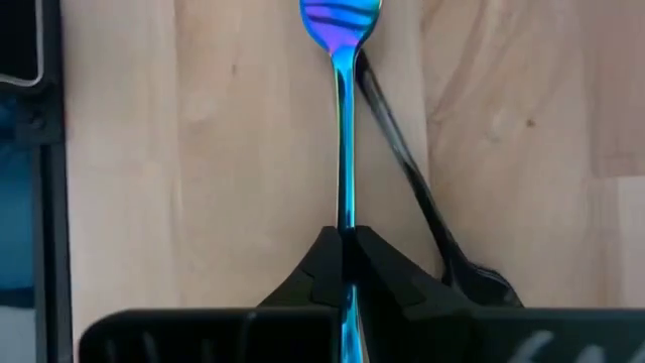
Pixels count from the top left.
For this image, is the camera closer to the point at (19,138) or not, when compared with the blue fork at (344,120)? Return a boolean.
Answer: False
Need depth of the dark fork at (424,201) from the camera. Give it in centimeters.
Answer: Around 9.6 cm.
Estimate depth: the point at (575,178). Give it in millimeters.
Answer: Around 88 mm.
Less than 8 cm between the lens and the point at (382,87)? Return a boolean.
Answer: False
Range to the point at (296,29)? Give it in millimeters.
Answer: Around 106 mm.
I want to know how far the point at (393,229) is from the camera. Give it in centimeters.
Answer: Around 9.9 cm.
